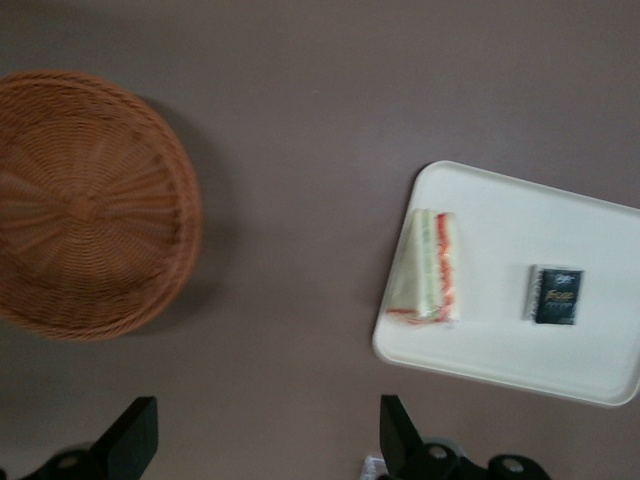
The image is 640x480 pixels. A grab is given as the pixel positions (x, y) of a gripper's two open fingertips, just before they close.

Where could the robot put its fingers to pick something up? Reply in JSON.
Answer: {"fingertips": [[556, 326], [578, 263]]}

